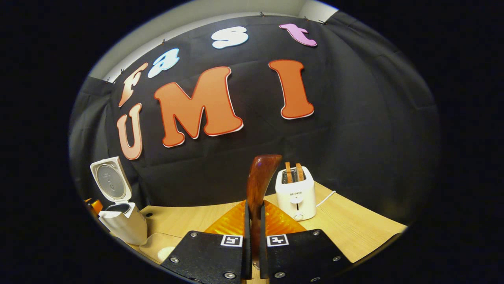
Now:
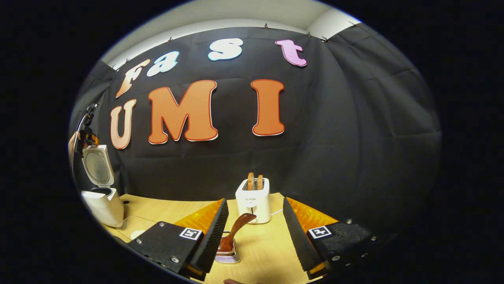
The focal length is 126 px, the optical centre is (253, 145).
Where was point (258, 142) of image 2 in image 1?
[289, 126]
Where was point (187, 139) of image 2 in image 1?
[208, 135]
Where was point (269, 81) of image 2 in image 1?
[287, 61]
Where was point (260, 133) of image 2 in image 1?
[289, 116]
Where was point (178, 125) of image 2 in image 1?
[194, 120]
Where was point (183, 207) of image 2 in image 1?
[213, 212]
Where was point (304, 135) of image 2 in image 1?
[334, 116]
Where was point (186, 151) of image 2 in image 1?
[209, 149]
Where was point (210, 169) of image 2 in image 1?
[240, 165]
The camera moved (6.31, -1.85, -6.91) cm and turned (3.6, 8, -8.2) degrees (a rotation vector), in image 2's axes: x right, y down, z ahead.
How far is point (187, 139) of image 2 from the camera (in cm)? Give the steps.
In image 1: (208, 135)
Lens distortion: too large to triangulate
Depth ~ 51.6 cm
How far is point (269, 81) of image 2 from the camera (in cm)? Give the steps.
In image 1: (287, 61)
Lens distortion: too large to triangulate
Depth ~ 56.5 cm
